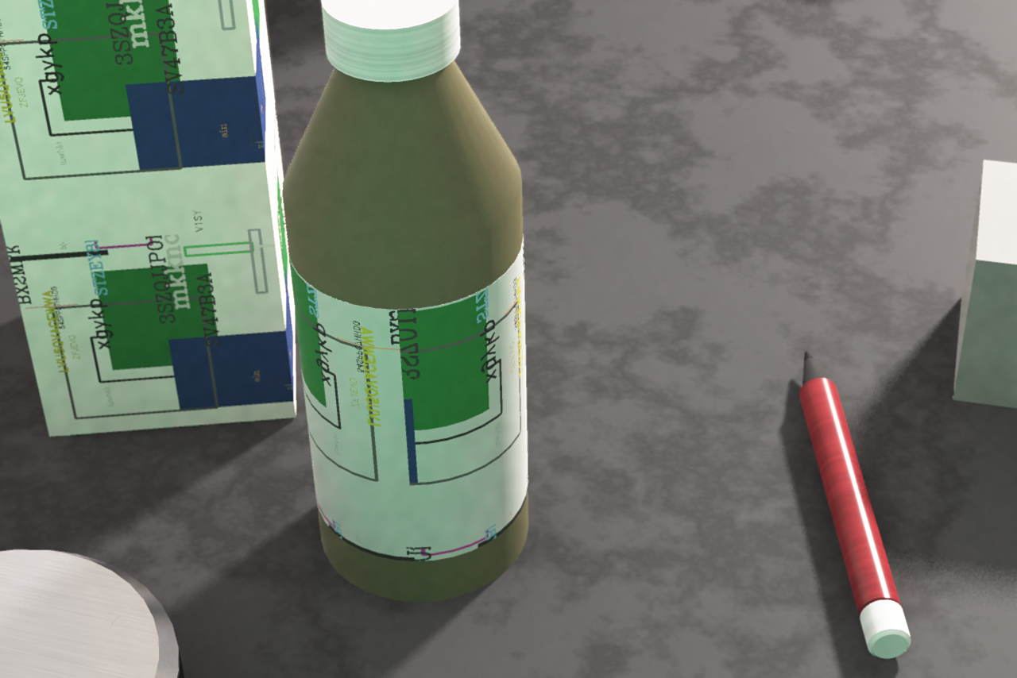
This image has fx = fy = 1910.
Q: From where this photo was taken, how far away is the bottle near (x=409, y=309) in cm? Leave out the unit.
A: 43.7
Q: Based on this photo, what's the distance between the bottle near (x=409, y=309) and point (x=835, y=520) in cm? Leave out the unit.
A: 14.2
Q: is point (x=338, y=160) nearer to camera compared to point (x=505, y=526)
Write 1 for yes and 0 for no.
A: 1
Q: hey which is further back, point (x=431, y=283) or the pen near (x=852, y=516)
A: pen near (x=852, y=516)
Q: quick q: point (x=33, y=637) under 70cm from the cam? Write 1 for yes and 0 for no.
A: 1
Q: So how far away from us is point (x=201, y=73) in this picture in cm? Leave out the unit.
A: 48.1
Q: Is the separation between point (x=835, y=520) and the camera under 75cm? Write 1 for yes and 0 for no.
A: 1
